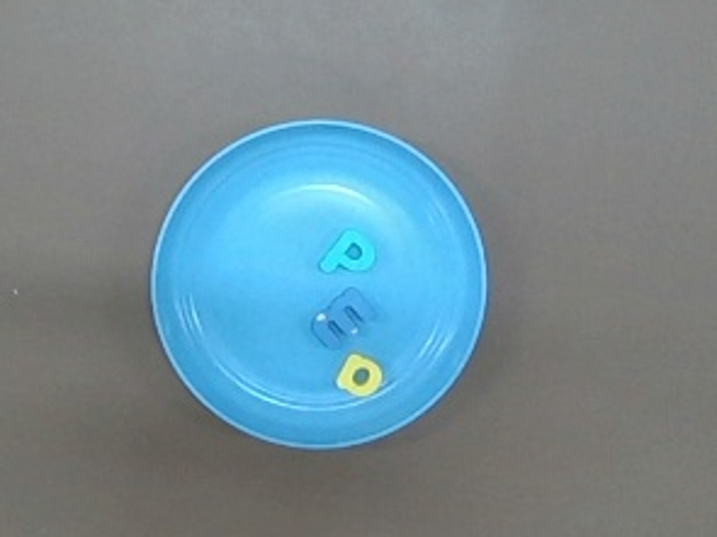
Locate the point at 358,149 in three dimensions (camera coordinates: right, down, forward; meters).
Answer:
(-0.001, -0.070, 0.560)

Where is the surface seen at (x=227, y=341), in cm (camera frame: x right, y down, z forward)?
(-8.1, 4.5, 57.3)

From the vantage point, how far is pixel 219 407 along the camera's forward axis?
56.5 cm

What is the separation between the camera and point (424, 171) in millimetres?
559

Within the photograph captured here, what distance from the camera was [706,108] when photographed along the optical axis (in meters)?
0.584

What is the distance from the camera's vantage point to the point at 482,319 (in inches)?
22.38

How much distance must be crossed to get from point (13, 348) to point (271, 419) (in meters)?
0.167

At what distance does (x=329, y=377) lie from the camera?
0.585 m

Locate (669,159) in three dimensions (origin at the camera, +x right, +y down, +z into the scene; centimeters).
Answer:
(18.7, -6.6, 58.7)

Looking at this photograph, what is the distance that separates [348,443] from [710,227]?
10.17 inches

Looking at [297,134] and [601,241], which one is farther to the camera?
[601,241]

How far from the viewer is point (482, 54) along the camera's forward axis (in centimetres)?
56.8

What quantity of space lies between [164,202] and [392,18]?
6.92 inches

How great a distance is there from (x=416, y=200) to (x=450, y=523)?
0.210 m

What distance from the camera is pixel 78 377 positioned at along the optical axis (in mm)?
579

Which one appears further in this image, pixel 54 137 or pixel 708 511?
pixel 708 511

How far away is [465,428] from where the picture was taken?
60.4 cm

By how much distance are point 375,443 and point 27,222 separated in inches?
10.11

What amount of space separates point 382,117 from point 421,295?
11.0 cm

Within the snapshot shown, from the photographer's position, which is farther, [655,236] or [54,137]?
[655,236]

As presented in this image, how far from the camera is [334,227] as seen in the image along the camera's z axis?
572 mm
